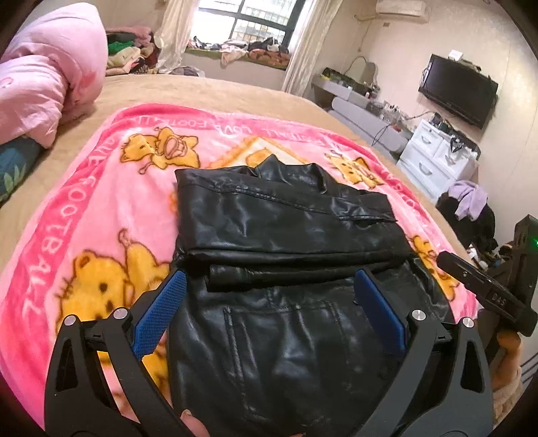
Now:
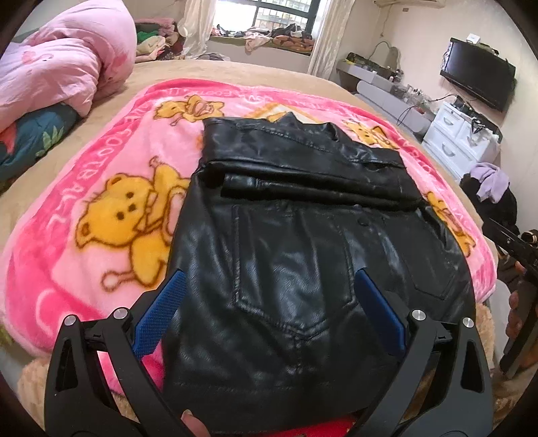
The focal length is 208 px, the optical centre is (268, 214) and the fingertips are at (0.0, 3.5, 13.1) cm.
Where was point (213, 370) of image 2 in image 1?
out of view
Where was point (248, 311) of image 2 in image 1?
[257, 420]
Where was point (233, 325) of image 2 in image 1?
[244, 431]
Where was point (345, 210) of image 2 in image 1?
[339, 288]
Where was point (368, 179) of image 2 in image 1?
[361, 246]
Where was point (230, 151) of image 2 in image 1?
[213, 233]
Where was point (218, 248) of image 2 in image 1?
[219, 367]
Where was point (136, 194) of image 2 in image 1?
[111, 287]
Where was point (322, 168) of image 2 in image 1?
[315, 243]
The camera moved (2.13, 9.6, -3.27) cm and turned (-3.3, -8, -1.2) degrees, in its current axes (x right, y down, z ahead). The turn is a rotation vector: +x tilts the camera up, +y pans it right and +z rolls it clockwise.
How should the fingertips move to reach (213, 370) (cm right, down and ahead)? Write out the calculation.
Match in image 1: out of view, so can't triangulate
Depth: about 12.1 cm
Right of the camera: about -4.2 cm
Down from the camera: about 12.0 cm
From the fingertips = (right, down, depth) - fingertips = (-4.2, 12.0, 12.1) - (0.0, 3.5, 13.1) = (-4.2, 8.5, -1.0) cm
Between the fingers? no
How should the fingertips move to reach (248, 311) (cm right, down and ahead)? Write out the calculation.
Match in image 1: (257, 420)
Lens distortion: too large to triangulate
Depth: about 16.1 cm
Right of the camera: about -1.7 cm
Down from the camera: about 8.2 cm
From the fingertips = (right, down, depth) - fingertips = (-1.7, 8.2, 16.1) - (0.0, 3.5, 13.1) = (-1.7, 4.7, 3.0) cm
Between the fingers? no
